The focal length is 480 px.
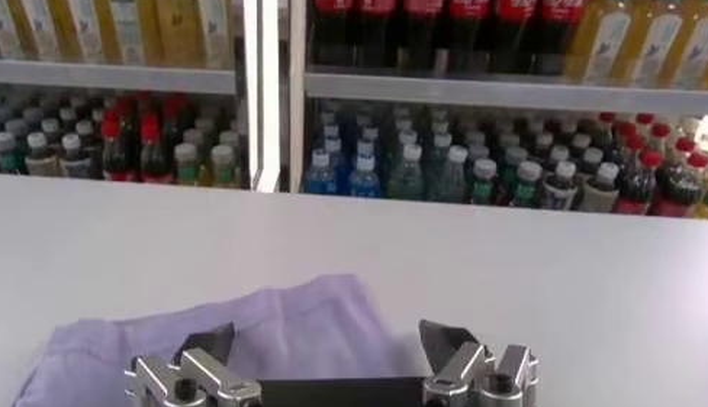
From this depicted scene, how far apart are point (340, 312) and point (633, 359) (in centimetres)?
13.6

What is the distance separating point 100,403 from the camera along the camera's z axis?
17.8cm

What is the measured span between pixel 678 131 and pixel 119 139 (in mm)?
1084

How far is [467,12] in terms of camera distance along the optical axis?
0.78 meters

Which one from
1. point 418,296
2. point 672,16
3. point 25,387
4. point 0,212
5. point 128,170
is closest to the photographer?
point 25,387

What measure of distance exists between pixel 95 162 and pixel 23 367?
80.5cm

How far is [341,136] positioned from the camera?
1030 mm

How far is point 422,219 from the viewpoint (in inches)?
12.09

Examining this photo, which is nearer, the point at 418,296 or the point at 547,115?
the point at 418,296

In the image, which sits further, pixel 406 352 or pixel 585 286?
pixel 585 286

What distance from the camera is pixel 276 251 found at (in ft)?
0.89

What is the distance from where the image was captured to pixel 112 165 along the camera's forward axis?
0.88 metres

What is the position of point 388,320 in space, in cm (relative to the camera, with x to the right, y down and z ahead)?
(1.6, 5.7, 23.3)

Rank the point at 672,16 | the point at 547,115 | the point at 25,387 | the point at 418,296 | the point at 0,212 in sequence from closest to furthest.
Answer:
the point at 25,387, the point at 418,296, the point at 0,212, the point at 672,16, the point at 547,115

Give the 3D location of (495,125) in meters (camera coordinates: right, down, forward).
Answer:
(0.302, -0.167, 1.075)

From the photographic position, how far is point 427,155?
946mm

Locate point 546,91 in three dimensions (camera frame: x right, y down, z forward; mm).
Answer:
(306, -177, 806)

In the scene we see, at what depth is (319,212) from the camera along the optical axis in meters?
0.31

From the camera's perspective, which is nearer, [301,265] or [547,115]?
[301,265]

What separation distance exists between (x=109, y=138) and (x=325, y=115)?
1.434 feet

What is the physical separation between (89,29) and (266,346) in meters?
0.78

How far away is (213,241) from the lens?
0.902ft

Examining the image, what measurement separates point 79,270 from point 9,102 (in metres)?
1.03
